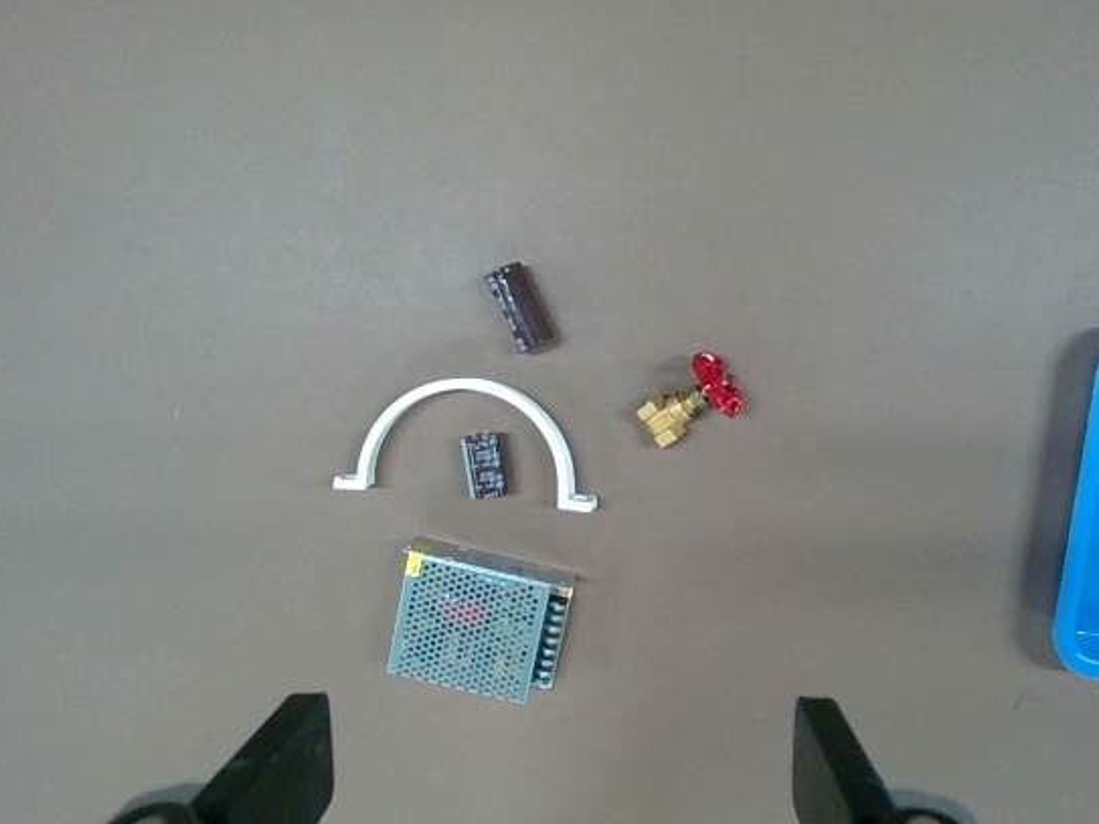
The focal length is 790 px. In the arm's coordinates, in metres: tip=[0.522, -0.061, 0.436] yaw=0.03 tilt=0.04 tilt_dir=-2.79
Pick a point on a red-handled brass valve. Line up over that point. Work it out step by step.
Red-handled brass valve: pixel (666, 414)
Spot straight below the gripper: (623, 466)
Offset right in the picture ≈ 0.033 m
Offset up in the picture ≈ 0.041 m
Picture right, in the arm's axes = (cos(yaw), sin(yaw)) = (cos(0.03), sin(0.03)) = (1.000, 0.030)
Picture up, in the arm's axes = (-sin(yaw), cos(yaw)) = (-0.030, 1.000)
Move = offset right · picture right + offset up · picture up = 0.033 · (1.000, 0.030) + 0.041 · (-0.030, 1.000) = (0.032, 0.042) m
New position = tip + move = (0.522, -0.061) + (0.032, 0.042) = (0.554, -0.019) m
Distance to move = √(0.032² + 0.042²) = 0.053 m
Lined up before moving (within 0.02 m)? 0.053 ≥ 0.02, so no
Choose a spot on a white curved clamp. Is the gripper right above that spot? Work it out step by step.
White curved clamp: pixel (571, 501)
Spot straight below the gripper: (623, 466)
Offset right in the picture ≈ -0.039 m
Offset up in the picture ≈ -0.023 m
Picture right, in the arm's axes = (cos(yaw), sin(yaw)) = (cos(0.03), sin(0.03)) = (1.000, 0.030)
Picture up, in the arm's axes = (-sin(yaw), cos(yaw)) = (-0.030, 1.000)
Move = offset right · picture right + offset up · picture up = -0.039 · (1.000, 0.030) + (-0.023) · (-0.030, 1.000) = (-0.038, -0.024) m
New position = tip + move = (0.522, -0.061) + (-0.038, -0.024) = (0.484, -0.085) m
Distance to move = √((-0.038)² + (-0.024)²) = 0.045 m
Lined up (within 0.02 m)? 0.045 ≥ 0.02, so no
